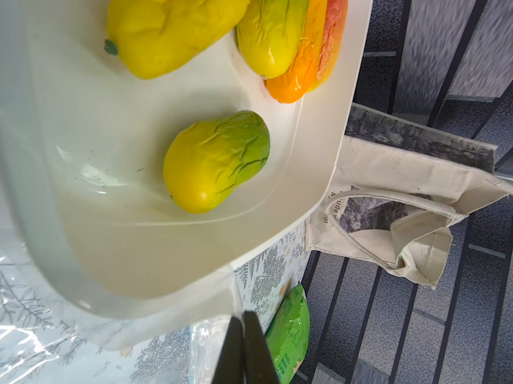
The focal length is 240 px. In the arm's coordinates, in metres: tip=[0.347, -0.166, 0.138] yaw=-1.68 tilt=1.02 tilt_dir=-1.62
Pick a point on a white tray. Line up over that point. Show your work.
White tray: at (84, 124)
Going straight down, the gripper lands at: (83, 232)
Gap right in the image ≈ 0.013 m
Gap up in the image ≈ 0.061 m
Image right, in the arm's axes = (cos(yaw), sin(yaw)) = (cos(-1.68), sin(-1.68)) = (-0.109, -0.994)
Image up, in the arm's axes = (-sin(yaw), cos(yaw)) = (0.994, -0.109)
Move = gap right · image right + gap up · image up = 0.013 · (-0.109, -0.994) + 0.061 · (0.994, -0.109) = (0.059, -0.020) m
Goal = tip + move = (0.347, -0.166) + (0.059, -0.020) = (0.406, -0.186) m
Distance to move = √(0.059² + (-0.020)²) = 0.062 m
Lined up to begin with (within 0.02 m)? 0.062 ≥ 0.02, so no
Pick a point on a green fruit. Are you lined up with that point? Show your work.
Green fruit: at (216, 155)
Going straight down, the gripper lands at: (83, 232)
Gap right in the image ≈ 0.068 m
Gap up in the image ≈ 0.037 m
Image right, in the arm's axes = (cos(yaw), sin(yaw)) = (cos(-1.68), sin(-1.68)) = (-0.109, -0.994)
Image up, in the arm's axes = (-sin(yaw), cos(yaw)) = (0.994, -0.109)
Move = gap right · image right + gap up · image up = 0.068 · (-0.109, -0.994) + 0.037 · (0.994, -0.109) = (0.029, -0.072) m
Goal = tip + move = (0.347, -0.166) + (0.029, -0.072) = (0.376, -0.238) m
Distance to move = √(0.029² + (-0.072)²) = 0.078 m
Lined up (within 0.02 m)? 0.078 ≥ 0.02, so no
